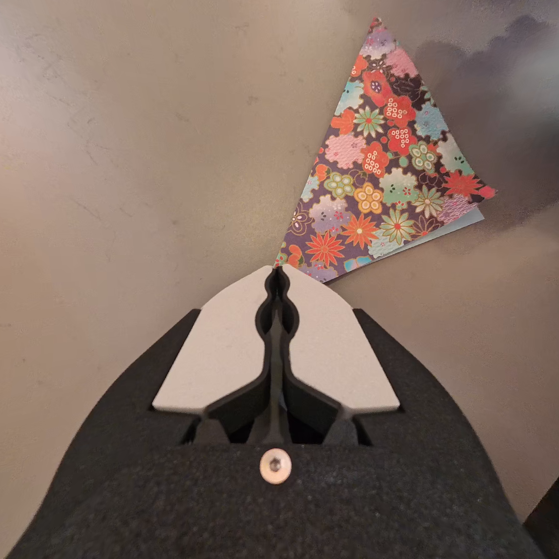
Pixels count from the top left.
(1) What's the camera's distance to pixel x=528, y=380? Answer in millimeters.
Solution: 141 mm.
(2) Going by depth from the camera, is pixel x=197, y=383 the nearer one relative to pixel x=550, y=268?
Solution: Yes.
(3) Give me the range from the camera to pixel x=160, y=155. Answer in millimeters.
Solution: 158 mm.
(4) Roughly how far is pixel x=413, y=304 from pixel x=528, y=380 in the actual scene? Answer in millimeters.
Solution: 75 mm.
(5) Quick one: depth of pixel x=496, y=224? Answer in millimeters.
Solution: 159 mm.
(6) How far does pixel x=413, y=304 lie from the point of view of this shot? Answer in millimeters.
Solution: 147 mm.
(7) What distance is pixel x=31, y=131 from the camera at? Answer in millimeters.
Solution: 156 mm.
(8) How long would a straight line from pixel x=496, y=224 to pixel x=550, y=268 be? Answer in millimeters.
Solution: 41 mm.
